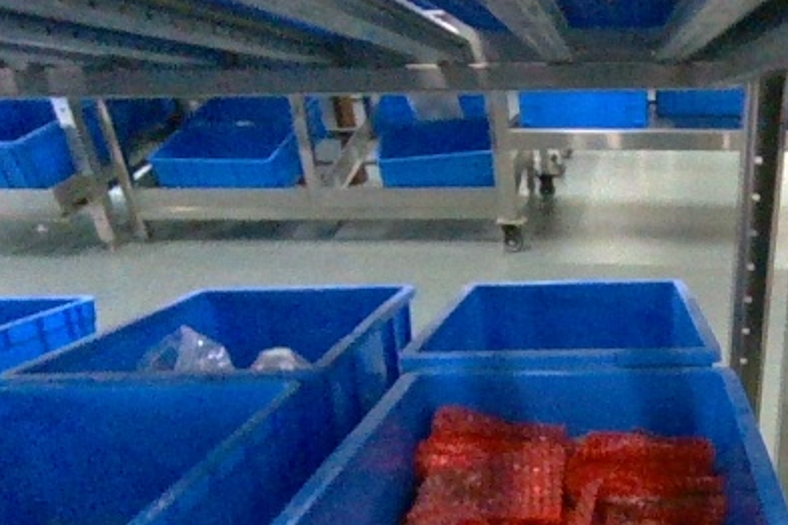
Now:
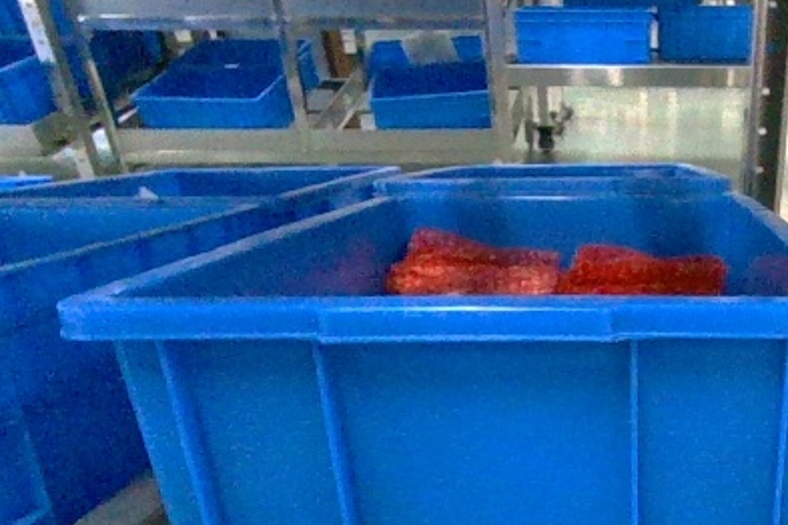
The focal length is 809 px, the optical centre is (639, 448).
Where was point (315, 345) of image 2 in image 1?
out of view
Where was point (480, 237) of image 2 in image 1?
[496, 411]
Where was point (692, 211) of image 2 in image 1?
[685, 383]
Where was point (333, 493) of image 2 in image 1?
out of view
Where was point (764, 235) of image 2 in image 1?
[744, 461]
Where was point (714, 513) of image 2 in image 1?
out of view
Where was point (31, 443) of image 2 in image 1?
out of view
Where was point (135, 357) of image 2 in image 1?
out of view
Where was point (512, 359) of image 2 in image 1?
out of view
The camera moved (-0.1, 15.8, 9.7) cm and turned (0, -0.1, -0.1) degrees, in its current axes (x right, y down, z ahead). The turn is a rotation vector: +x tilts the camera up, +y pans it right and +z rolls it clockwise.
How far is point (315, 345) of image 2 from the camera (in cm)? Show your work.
Same point in image 1: out of view, so can't triangulate
Estimated depth ≈ 33.7 cm
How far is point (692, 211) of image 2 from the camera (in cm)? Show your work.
Same point in image 1: (685, 383)
Lens distortion: small
Without the rotation = (685, 383) rotated by (0, 0.1, 0.1) degrees = (687, 383)
Disparity in y = 383 − 211 = 172 px
Pixels from centre = 383 − 448 = -65 px
Depth = (focal length × move down − pixels from centre × move ahead) / disparity = (809 × 15.8 − (-65) × 9.7) / 172 = (12782.2 − (-630.5)) / 172 = 13412.7 / 172 = 78.0 cm
